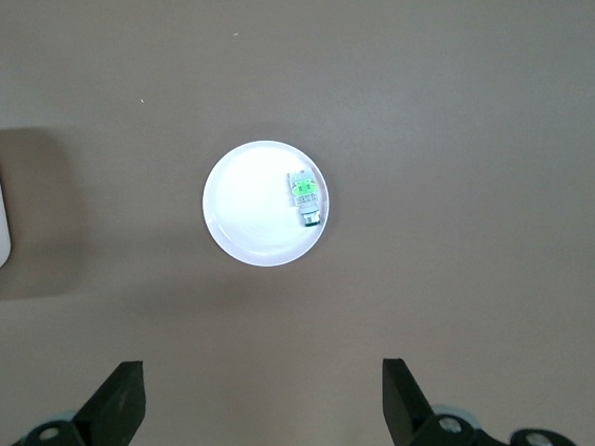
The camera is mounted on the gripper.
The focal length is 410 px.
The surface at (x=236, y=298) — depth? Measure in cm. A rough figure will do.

approximately 63 centimetres

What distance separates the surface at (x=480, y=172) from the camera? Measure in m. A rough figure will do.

approximately 0.61 metres

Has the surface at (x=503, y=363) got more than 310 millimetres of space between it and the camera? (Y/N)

Y

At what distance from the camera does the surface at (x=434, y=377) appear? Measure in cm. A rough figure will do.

approximately 65 centimetres

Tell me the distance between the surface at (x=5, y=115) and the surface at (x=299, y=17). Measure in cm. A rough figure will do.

approximately 45 centimetres

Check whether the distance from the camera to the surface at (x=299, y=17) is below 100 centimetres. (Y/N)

Y

